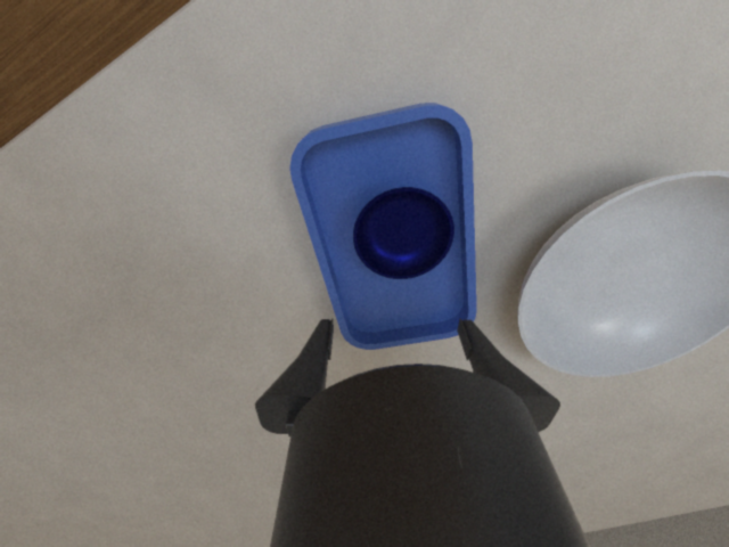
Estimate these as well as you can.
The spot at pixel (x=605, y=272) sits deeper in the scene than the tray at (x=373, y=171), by 49mm.
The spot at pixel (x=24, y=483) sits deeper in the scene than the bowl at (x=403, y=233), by 223mm.
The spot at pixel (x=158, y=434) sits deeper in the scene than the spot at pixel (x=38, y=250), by 145mm.
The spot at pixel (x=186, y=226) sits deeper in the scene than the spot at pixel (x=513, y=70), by 57mm.
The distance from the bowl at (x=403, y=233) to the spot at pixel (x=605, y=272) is 190mm.
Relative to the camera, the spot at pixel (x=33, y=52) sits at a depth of 551mm.
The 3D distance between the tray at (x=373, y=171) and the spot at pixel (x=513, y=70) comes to 112mm.
